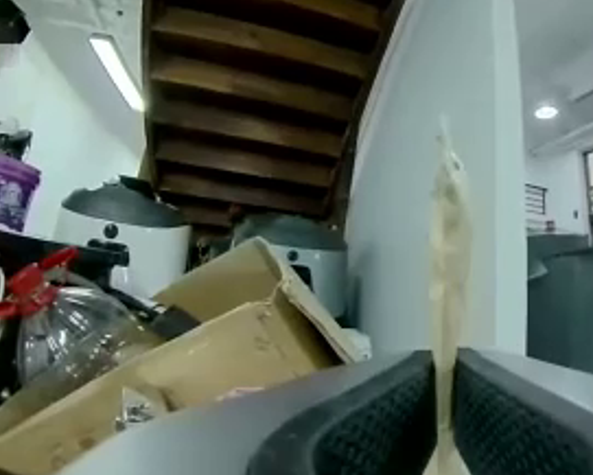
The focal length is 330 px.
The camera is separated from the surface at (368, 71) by 5 ft.
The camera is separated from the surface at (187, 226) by 5 ft.
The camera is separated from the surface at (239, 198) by 8 ft.
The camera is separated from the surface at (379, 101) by 7 ft.
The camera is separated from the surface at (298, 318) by 1 ft.
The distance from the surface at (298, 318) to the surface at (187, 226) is 4 ft.
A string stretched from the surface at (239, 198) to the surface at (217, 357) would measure 7 ft.
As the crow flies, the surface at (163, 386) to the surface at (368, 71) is 6 ft.
